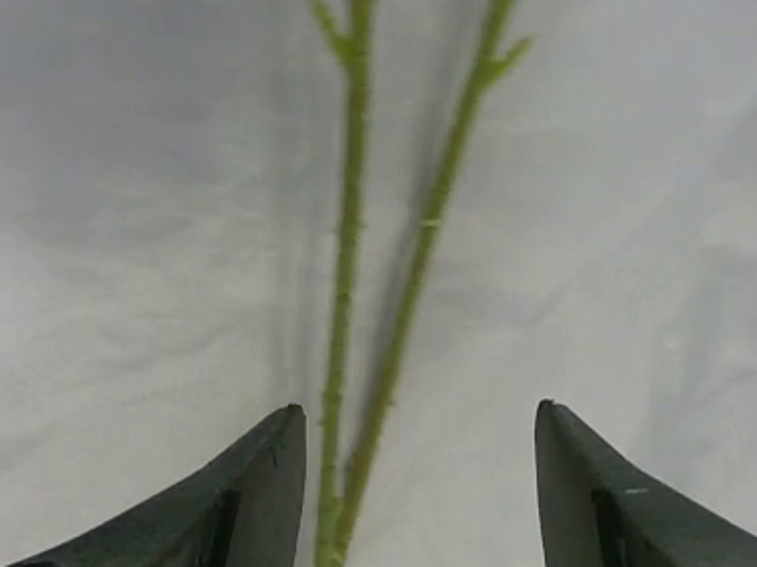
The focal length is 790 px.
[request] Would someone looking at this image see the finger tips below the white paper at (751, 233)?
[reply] Yes.
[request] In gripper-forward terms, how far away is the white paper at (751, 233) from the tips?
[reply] The white paper at (751, 233) is 3.8 in ahead.
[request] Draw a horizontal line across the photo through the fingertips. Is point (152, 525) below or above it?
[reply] Point (152, 525) appears below the fingertips in the photo.
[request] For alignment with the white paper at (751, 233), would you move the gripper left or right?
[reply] The white paper at (751, 233)? right.
